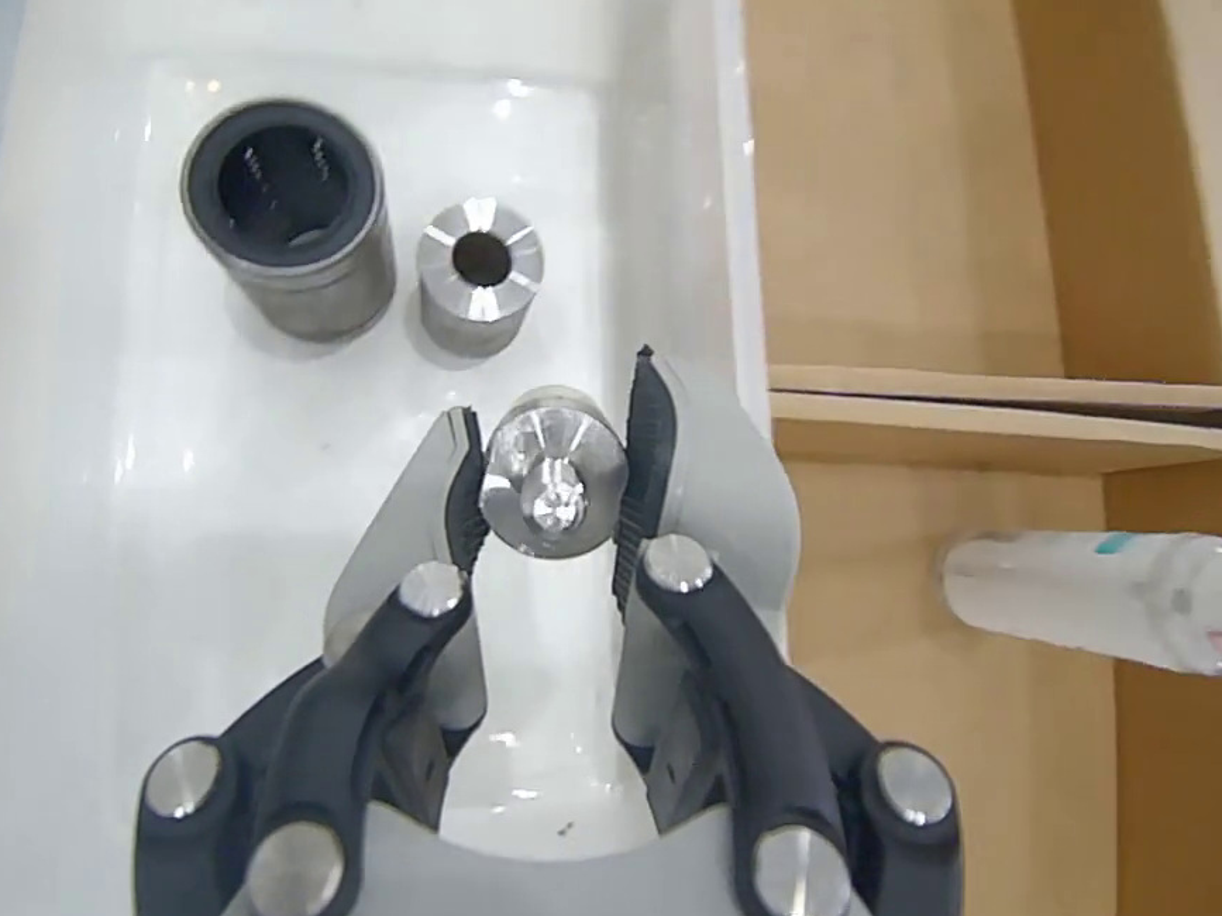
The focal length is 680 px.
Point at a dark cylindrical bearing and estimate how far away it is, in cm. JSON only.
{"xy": [279, 183], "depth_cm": 20.6}
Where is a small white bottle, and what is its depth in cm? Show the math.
Location: (1181, 602)
Edge pixels: (1172, 670), (1187, 533)
Apparent size = sqrt((1187 - 1172)^2 + (670 - 533)^2) = 138 px
Actual size: about 4.0 cm
Depth = focal length * actual size / apparent size = 680 * 4.0 / 138 = 19.7 cm
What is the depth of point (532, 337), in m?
0.258
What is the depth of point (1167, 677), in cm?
26.4
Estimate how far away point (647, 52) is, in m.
0.235
